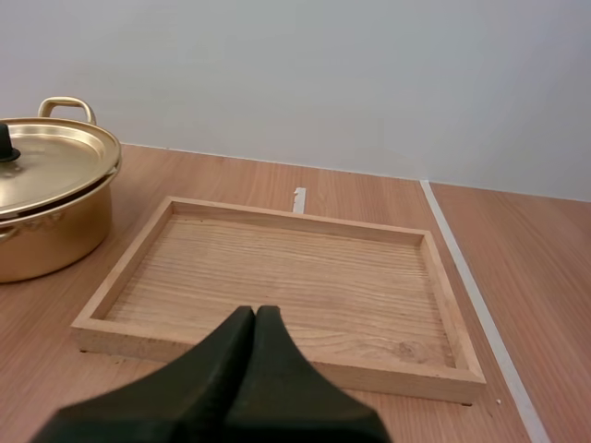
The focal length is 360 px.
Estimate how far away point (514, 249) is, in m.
0.378
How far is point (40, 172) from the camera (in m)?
0.270
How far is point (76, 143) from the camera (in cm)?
32.4
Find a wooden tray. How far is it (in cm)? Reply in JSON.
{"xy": [277, 277], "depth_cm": 29.8}
